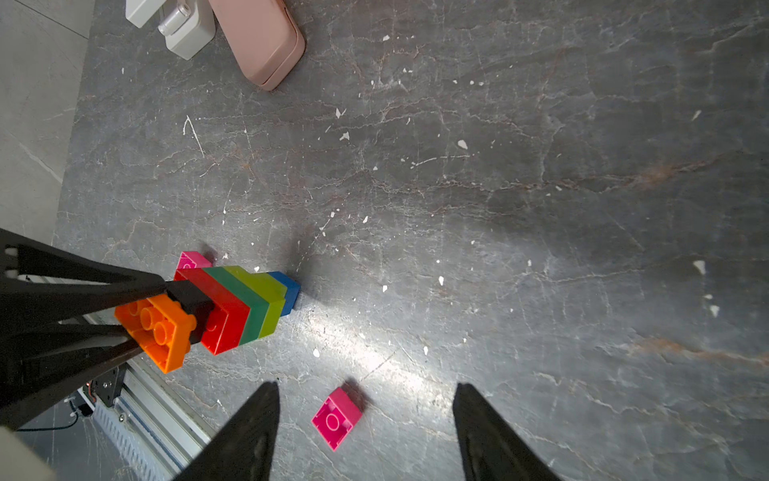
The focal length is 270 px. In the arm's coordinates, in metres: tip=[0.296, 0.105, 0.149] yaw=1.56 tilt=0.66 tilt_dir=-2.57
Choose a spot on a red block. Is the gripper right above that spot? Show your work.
Red block: pixel (246, 308)
Where the gripper would land: (438, 320)
Error right in the image ≈ -0.126 m
Error up in the image ≈ 0.011 m
Image right, in the arm's axes = (cos(yaw), sin(yaw)) = (cos(1.56), sin(1.56)) = (0.011, 1.000)
Image up, in the arm's axes = (-sin(yaw), cos(yaw)) = (-1.000, 0.011)
Move = error right * image right + error up * image up = -0.126 * (0.011, 1.000) + 0.011 * (-1.000, 0.011) = (-0.012, -0.126) m
Target = tip + move = (0.296, 0.105) + (-0.012, -0.126) = (0.284, -0.021) m
Distance to move = sqrt((-0.012)^2 + (-0.126)^2) = 0.127 m
Lined up (within 0.02 m)? 0.127 >= 0.02, so no
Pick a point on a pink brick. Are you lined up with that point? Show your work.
Pink brick: pixel (336, 416)
Where the gripper would land: (438, 320)
Error right in the image ≈ -0.084 m
Error up in the image ≈ -0.081 m
Image right, in the arm's axes = (cos(yaw), sin(yaw)) = (cos(1.56), sin(1.56)) = (0.011, 1.000)
Image up, in the arm's axes = (-sin(yaw), cos(yaw)) = (-1.000, 0.011)
Move = error right * image right + error up * image up = -0.084 * (0.011, 1.000) + (-0.081) * (-1.000, 0.011) = (0.080, -0.085) m
Target = tip + move = (0.296, 0.105) + (0.080, -0.085) = (0.376, 0.020) m
Distance to move = sqrt(0.080^2 + (-0.085)^2) = 0.117 m
Lined up (within 0.02 m)? 0.117 >= 0.02, so no
